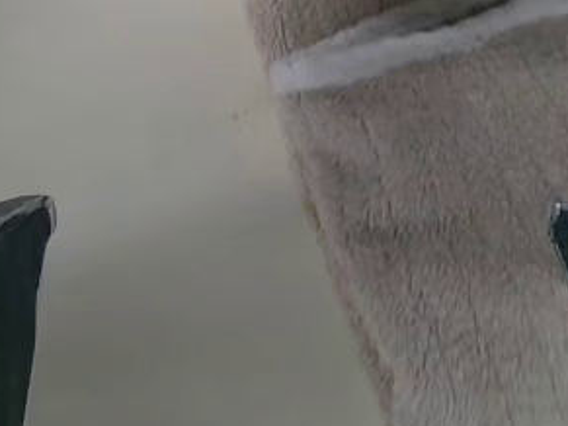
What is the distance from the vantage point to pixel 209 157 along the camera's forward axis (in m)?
0.238

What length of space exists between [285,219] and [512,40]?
0.301 ft

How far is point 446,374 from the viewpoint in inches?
8.54

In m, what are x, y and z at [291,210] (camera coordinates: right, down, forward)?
(0.002, -0.001, 0.233)

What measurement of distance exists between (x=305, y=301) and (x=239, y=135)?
55mm

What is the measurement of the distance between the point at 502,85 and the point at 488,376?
0.286 feet

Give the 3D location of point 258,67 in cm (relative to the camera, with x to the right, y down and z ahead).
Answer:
(-0.8, -4.7, 24.6)

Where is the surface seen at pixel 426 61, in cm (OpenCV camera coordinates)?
(4.5, -4.8, 24.2)

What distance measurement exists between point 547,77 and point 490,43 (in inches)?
0.79

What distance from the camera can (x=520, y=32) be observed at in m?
0.245

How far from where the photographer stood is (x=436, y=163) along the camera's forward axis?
23.5 centimetres

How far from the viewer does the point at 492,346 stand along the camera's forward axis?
218mm

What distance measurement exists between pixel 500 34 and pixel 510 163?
4.3 cm

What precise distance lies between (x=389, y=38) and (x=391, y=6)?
1.2 cm

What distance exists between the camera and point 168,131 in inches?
9.46

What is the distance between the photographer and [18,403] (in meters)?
0.088

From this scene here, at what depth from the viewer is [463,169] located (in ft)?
0.768

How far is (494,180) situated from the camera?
23.2 centimetres
